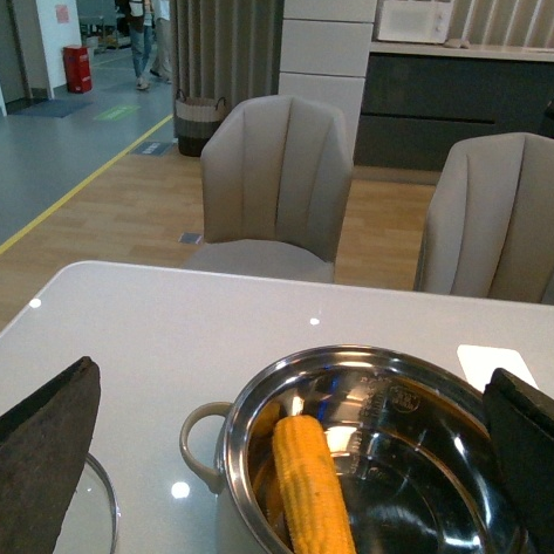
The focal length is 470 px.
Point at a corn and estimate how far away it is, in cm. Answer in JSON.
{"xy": [309, 483], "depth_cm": 36.0}
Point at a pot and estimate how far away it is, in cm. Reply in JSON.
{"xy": [403, 422], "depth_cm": 42.7}
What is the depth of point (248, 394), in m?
0.393
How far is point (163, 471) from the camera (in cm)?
48.0
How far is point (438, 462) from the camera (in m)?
0.411
